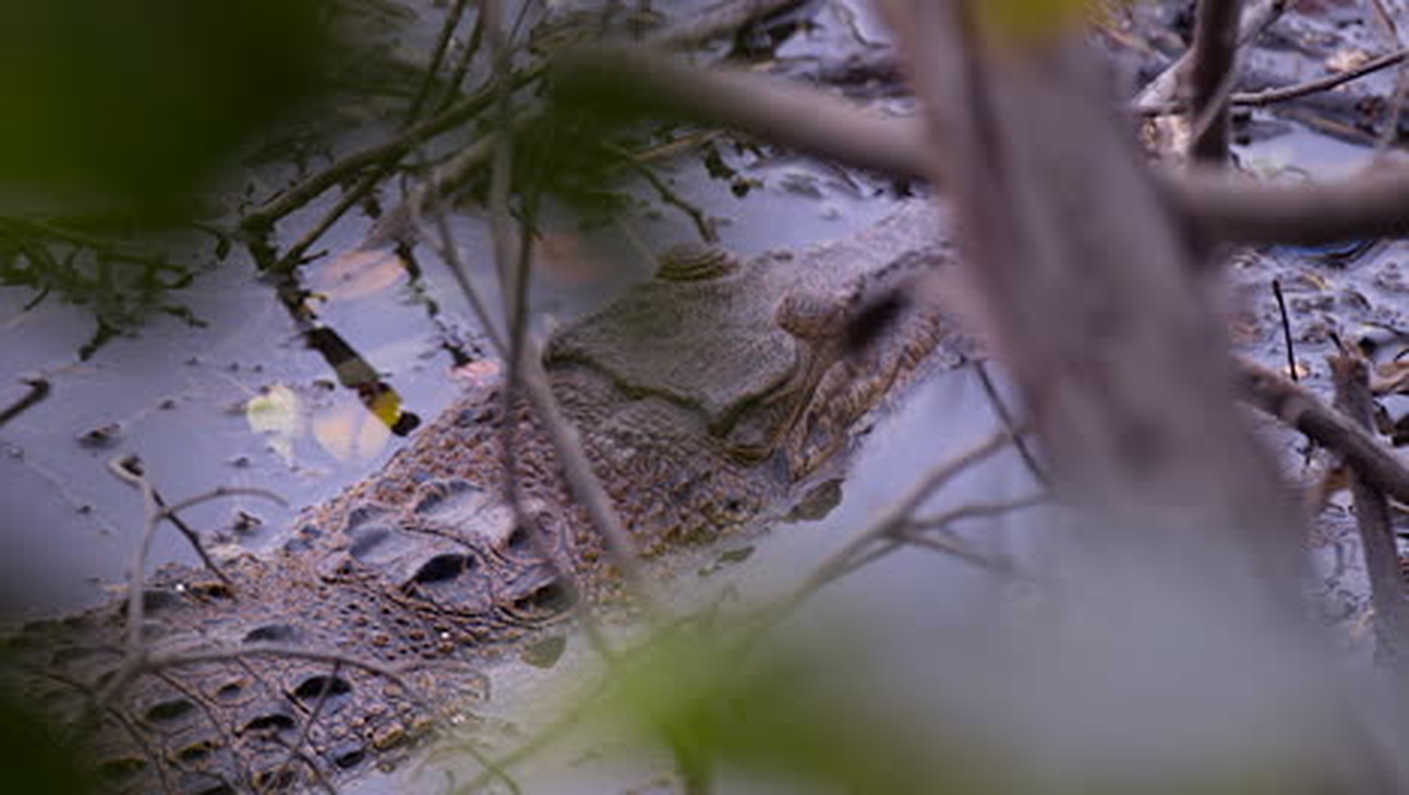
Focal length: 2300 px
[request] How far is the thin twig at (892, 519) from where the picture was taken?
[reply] 1.44 metres from the camera.
